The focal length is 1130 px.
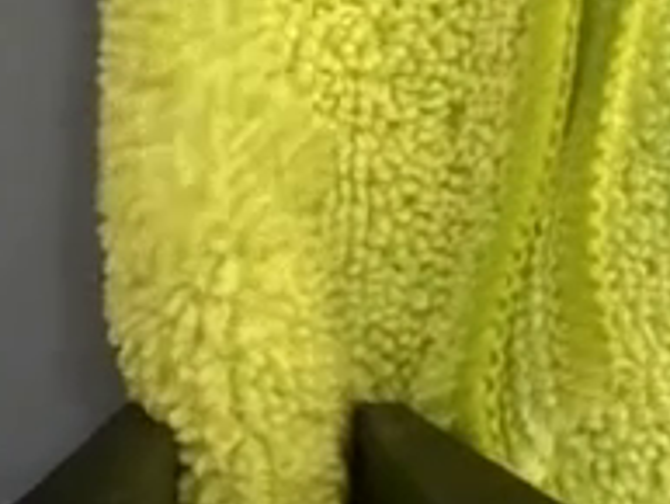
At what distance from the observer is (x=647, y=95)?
0.442 feet

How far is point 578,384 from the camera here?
127 millimetres

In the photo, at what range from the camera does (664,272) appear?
132 mm

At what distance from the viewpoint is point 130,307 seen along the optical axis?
0.372 ft

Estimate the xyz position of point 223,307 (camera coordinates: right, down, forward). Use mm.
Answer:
(-12, 6, 113)

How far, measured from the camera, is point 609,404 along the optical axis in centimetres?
12.8

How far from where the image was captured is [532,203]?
127 millimetres

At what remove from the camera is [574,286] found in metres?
0.128

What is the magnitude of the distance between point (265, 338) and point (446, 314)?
21mm

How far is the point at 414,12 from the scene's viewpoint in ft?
0.414

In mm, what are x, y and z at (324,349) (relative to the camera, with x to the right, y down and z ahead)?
(-2, 10, 117)

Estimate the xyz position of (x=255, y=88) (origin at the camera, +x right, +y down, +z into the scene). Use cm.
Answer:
(-0.9, -1.7, 11.9)

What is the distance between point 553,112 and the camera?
0.424ft
